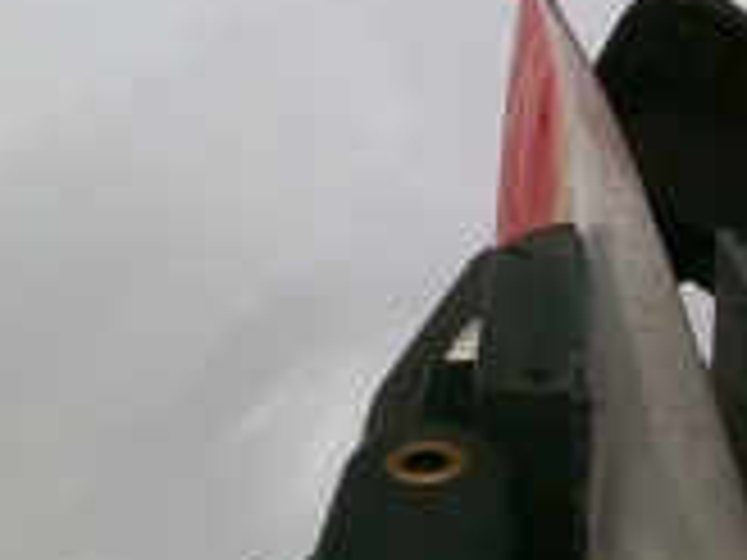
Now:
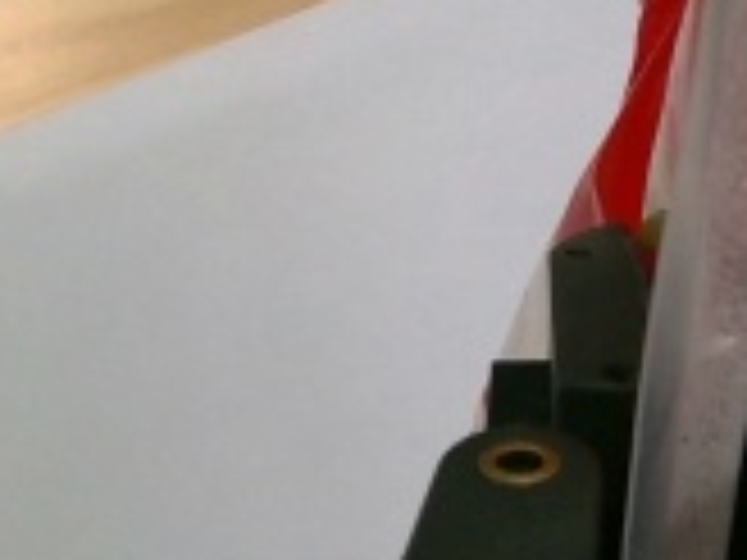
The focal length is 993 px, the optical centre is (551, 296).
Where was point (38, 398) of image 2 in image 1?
out of view
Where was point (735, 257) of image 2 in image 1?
moved
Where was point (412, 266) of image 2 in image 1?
out of view
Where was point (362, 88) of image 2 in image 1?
out of view
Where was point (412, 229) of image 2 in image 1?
out of view
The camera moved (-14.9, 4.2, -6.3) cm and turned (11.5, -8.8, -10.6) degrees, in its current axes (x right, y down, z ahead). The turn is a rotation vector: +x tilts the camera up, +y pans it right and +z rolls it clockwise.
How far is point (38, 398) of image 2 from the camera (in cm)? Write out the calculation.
Match in image 1: out of view, so can't triangulate
Depth by eye: about 28.9 cm
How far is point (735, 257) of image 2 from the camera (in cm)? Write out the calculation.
Match in image 1: it moved, so can't triangulate
Depth by eye: about 7.7 cm
